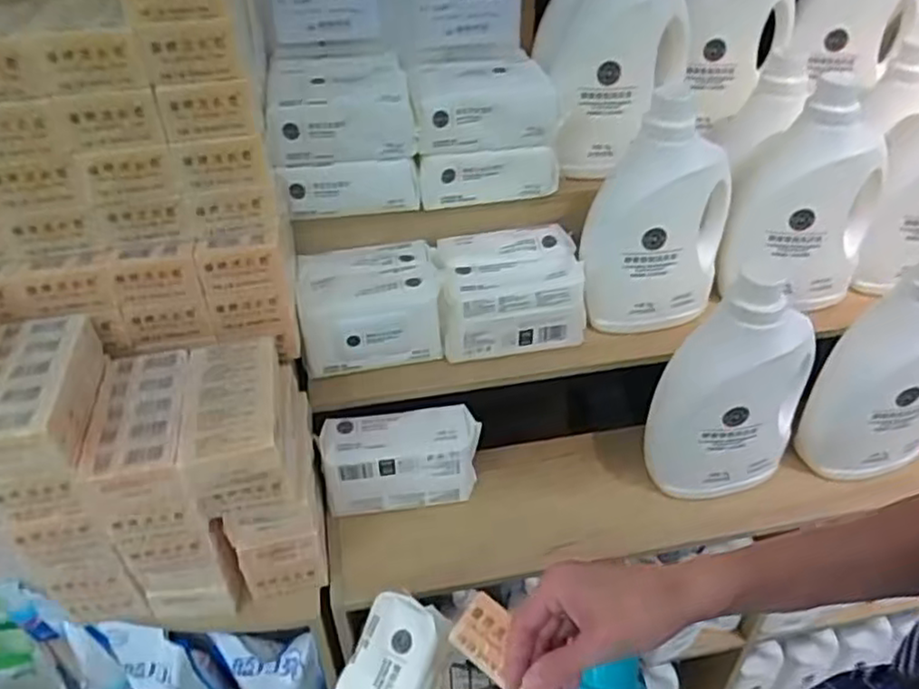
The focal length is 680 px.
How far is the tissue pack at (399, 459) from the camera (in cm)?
87.3
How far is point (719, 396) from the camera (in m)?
0.783
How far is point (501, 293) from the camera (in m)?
0.884
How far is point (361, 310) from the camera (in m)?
0.865
